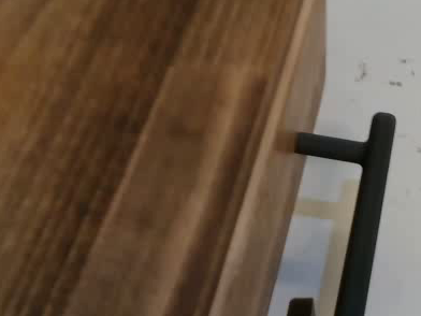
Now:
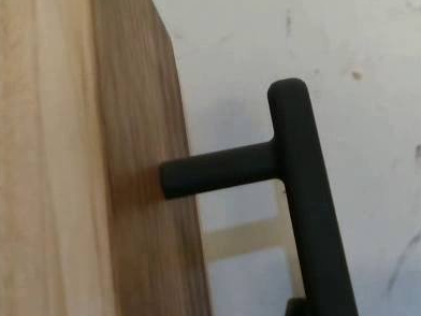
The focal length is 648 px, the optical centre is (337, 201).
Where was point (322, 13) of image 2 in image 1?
out of view
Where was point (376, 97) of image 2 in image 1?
out of view
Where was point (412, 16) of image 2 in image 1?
out of view
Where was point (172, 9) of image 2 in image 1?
out of view
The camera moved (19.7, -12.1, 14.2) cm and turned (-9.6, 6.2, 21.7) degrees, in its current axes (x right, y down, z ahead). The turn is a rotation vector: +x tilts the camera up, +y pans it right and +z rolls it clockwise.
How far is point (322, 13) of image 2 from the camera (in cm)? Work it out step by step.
Same point in image 1: out of view, so can't triangulate
Depth ≈ 31.9 cm
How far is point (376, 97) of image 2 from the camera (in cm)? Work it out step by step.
Same point in image 1: out of view, so can't triangulate
Depth ≈ 29.9 cm
